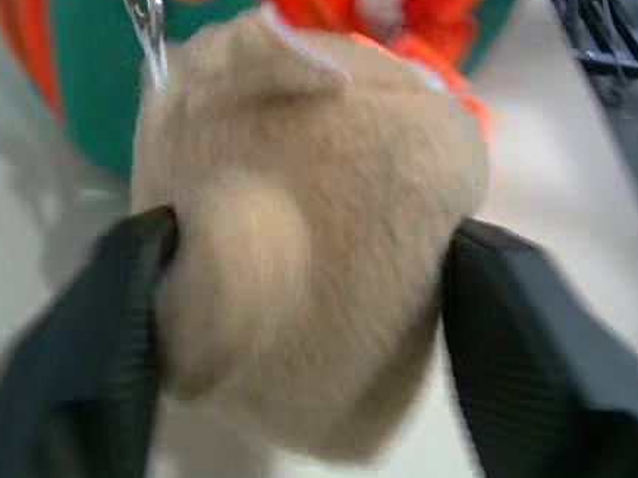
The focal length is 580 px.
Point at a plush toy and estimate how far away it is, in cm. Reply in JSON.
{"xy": [317, 170], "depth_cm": 8.6}
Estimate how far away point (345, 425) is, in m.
0.088
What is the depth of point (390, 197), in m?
0.084
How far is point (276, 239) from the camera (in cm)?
8.1
